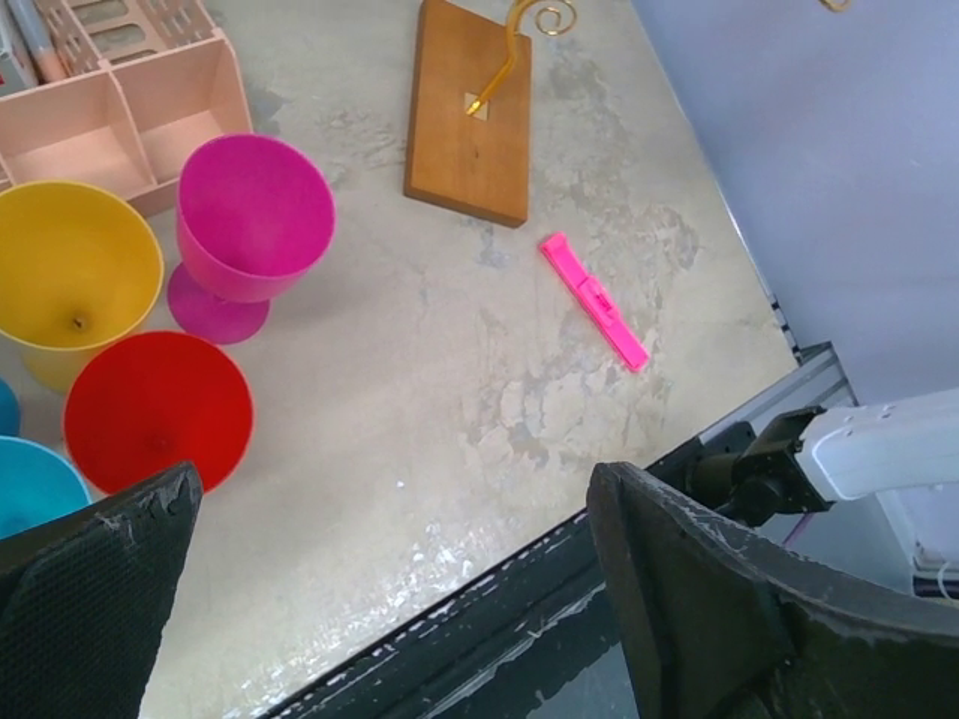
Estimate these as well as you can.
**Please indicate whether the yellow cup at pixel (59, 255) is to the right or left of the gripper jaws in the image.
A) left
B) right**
A) left

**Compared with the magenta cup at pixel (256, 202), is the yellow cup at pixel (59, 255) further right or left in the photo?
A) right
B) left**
B) left

